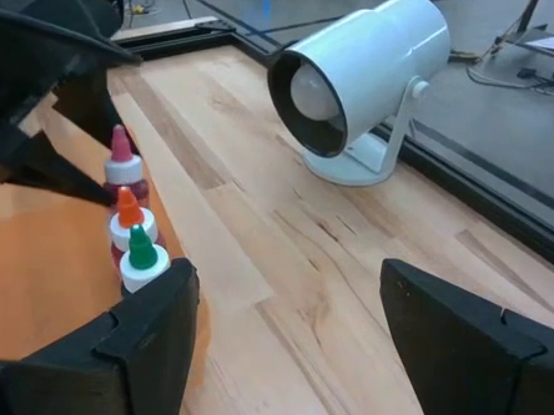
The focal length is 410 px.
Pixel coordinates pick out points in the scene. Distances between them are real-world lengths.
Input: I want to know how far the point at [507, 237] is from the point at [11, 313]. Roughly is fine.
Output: approximately 43 centimetres
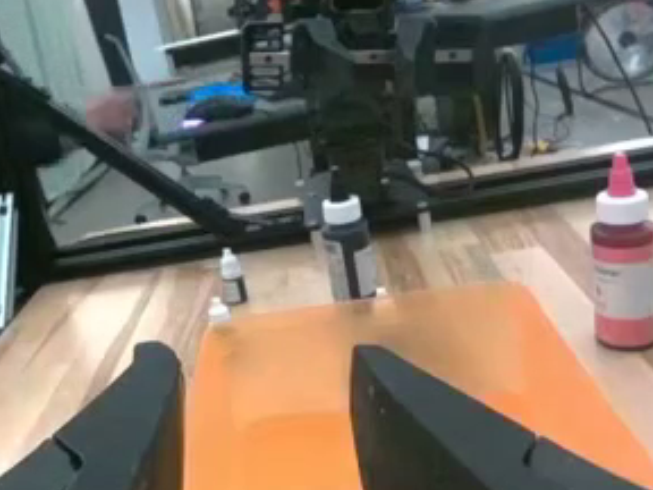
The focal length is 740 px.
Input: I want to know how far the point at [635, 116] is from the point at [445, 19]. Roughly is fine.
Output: approximately 372 centimetres
